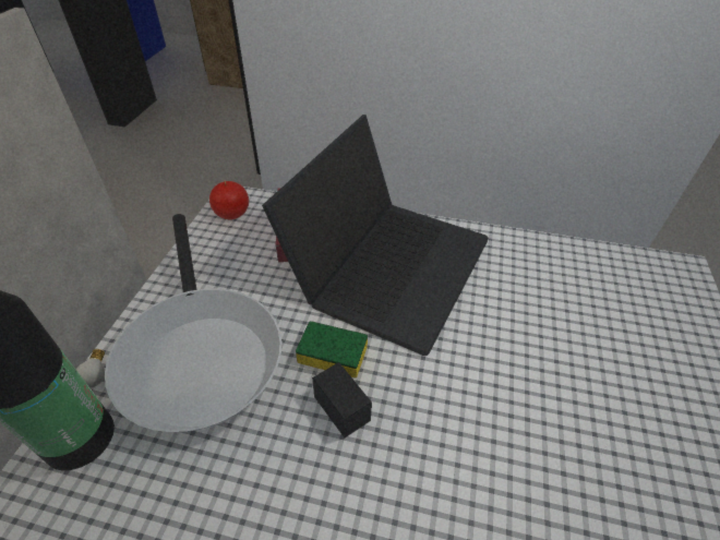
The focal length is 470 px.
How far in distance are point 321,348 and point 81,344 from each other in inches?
30.72

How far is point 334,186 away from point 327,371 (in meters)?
0.319

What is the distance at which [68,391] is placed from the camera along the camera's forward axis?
19.92 inches

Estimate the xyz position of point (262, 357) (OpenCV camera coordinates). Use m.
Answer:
(-0.145, 0.130, 0.688)

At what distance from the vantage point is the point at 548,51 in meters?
0.893

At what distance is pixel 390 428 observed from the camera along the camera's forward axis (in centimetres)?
61.7

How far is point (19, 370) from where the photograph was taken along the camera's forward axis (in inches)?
17.38

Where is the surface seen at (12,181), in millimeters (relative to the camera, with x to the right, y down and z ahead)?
(-660, -168, 879)

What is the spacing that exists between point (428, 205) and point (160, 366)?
0.758 m

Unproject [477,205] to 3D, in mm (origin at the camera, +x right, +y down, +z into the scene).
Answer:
(288, -157, 1158)

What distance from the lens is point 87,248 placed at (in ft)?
3.605

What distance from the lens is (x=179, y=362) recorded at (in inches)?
26.73

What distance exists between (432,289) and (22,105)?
83.7cm

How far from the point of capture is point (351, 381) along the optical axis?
0.608m

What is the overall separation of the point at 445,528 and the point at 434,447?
0.315 ft

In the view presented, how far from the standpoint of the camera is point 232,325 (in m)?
0.730

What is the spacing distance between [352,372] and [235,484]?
210 millimetres

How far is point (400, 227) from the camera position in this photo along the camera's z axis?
894 millimetres
